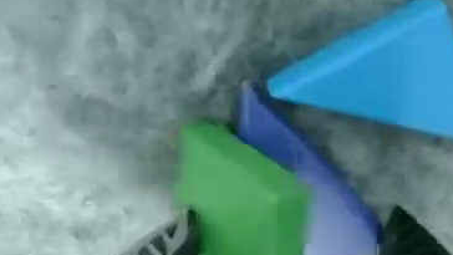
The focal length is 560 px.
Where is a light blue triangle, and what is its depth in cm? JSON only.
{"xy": [400, 74], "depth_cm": 10.8}
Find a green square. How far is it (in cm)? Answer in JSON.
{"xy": [248, 200], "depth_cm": 10.3}
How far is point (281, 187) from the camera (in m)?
0.100
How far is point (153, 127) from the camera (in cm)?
11.9
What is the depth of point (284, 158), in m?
0.117
